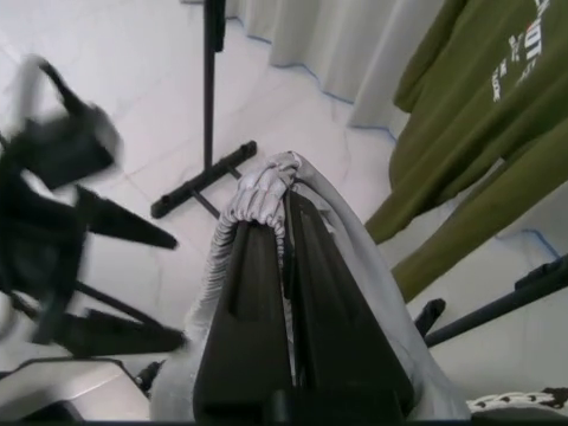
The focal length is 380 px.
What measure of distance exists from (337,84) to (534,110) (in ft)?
3.439

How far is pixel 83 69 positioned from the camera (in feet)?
4.407

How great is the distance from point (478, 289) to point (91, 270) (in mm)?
1045

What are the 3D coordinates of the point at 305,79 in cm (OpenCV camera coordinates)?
(7.9, -50.5, 146.5)

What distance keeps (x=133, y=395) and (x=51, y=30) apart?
1.501 metres

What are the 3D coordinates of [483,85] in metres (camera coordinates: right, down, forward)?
(0.237, -0.153, 0.482)

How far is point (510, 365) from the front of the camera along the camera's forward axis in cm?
100.8

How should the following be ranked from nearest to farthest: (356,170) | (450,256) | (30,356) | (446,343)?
(450,256)
(30,356)
(446,343)
(356,170)

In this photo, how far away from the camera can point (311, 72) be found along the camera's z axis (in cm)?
146.7

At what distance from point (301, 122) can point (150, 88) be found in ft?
1.809

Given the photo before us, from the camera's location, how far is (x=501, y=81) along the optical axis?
0.446m

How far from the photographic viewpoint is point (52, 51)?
1.377m

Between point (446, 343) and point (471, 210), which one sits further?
point (446, 343)

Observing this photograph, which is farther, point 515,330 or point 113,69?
point 113,69

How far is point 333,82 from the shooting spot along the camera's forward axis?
1.379 metres

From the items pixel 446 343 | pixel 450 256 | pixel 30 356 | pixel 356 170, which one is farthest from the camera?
pixel 356 170

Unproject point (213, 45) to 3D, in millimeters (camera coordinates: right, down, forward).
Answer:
(-146, -345, 776)

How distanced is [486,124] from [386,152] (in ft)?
2.944

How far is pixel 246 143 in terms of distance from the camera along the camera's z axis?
1209mm

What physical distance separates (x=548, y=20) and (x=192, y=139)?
101.2cm

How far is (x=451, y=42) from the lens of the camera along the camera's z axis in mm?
598

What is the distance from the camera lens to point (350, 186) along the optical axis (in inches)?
48.49

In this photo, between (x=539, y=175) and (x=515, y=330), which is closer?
(x=539, y=175)
